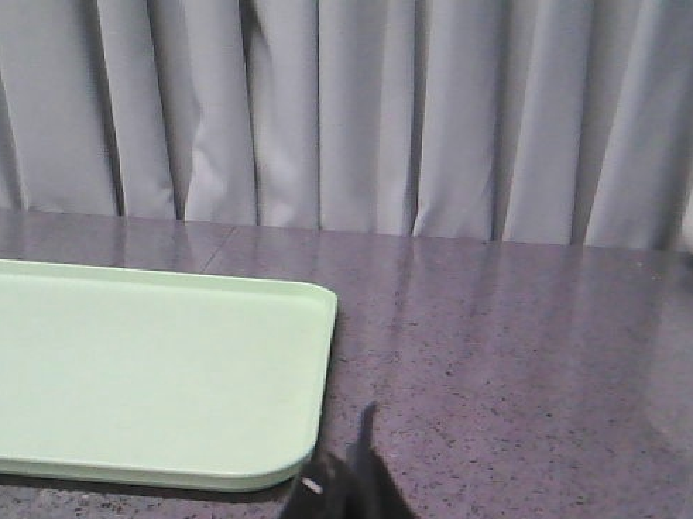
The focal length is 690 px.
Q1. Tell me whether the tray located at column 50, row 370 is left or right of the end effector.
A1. left

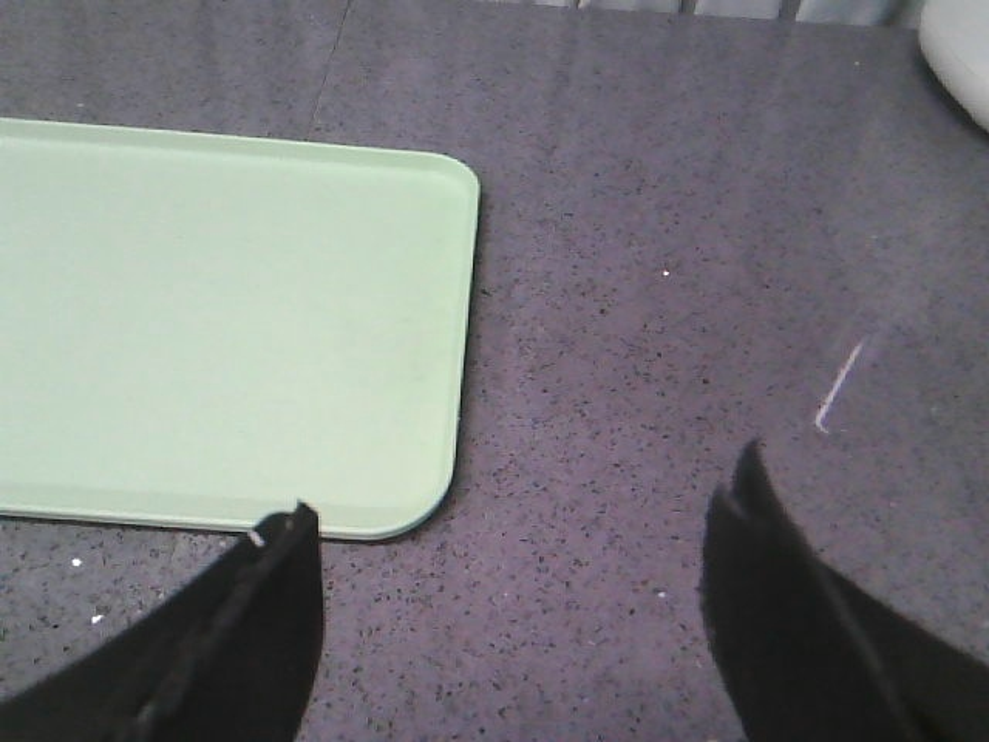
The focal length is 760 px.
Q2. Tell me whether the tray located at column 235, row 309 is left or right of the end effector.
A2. left

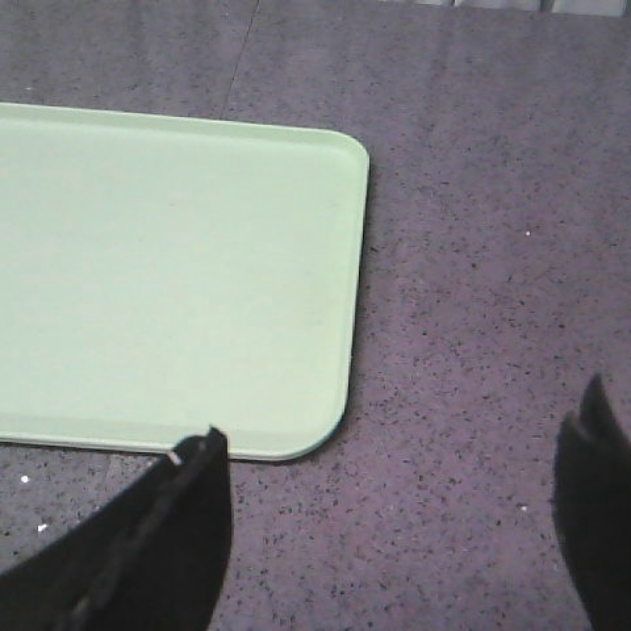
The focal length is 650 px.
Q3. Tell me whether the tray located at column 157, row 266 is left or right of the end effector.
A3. left

